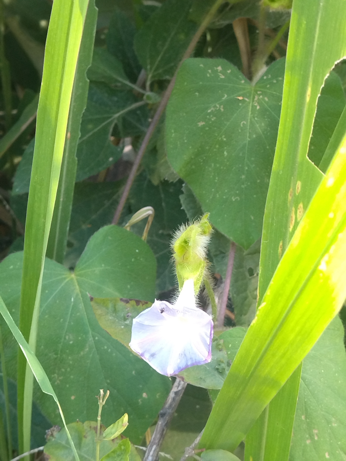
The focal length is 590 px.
### I'd like the distance from the camera to the green flower bud tip. [cm]
24.1

### To grasp the green flower bud tip, what opening width is needed, in cm?
1.4

### I need the length of the leaf with white speckles located at (225, 141). [cm]
9.4

### For my depth test, please say which of the white flower tube and the leaf with white speckles located at (225, 141) is the farther object.
leaf with white speckles

### Can you estimate how long the green flower bud tip is, in cm?
3.2

### Wider than 4.2 centimeters? I mean the white flower tube.
no

